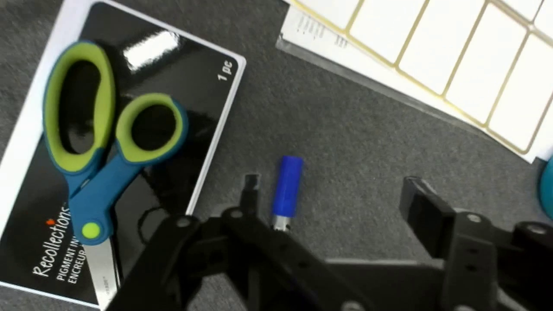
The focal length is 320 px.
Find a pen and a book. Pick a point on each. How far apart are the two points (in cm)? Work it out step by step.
Pen: pixel (288, 186), depth ≈ 23.7 cm
Book: pixel (177, 191), depth ≈ 21.6 cm
Difference across the image ≈ 7.7 cm
Depth difference = 23.7 − 21.6 = 2.1 cm
Straight-line distance = √(difference across the image² + depth difference²) = √(7.7² + 2.1²) = 8.0 cm
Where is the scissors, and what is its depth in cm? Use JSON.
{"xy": [92, 216], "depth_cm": 19.4}
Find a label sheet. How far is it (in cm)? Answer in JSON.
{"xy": [414, 55], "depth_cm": 26.6}
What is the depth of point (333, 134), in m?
0.255
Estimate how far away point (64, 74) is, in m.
0.192
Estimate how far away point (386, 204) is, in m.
0.269
